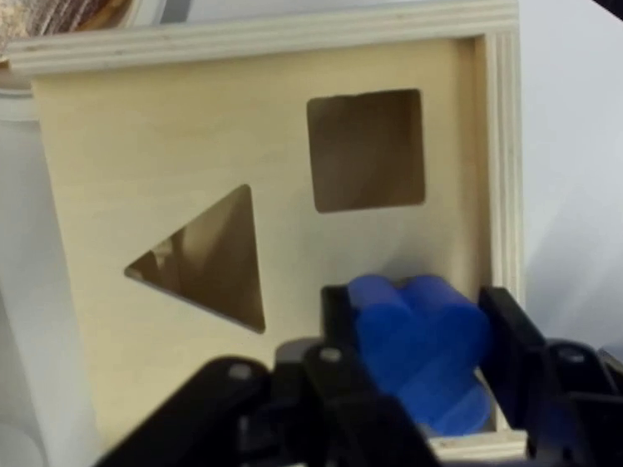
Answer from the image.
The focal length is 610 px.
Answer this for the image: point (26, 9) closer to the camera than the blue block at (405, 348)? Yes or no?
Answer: no
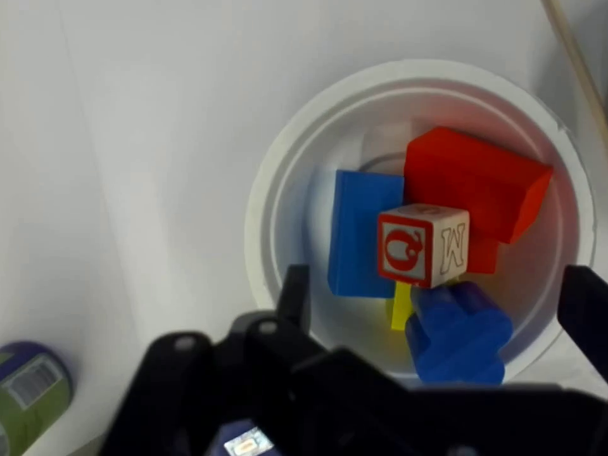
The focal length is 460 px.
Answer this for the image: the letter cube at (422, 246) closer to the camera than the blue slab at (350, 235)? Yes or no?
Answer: yes
